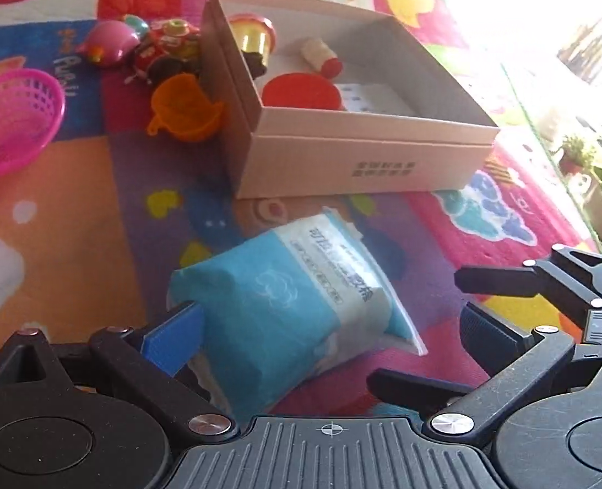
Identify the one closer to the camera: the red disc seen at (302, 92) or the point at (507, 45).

red disc seen at (302, 92)

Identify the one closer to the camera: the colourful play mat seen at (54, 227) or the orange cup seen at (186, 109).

colourful play mat

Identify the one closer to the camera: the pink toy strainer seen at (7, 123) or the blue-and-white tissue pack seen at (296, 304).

blue-and-white tissue pack

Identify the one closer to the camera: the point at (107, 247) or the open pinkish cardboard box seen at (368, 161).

point at (107, 247)

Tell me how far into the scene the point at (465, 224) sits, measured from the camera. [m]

0.31

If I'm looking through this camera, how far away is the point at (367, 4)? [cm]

53

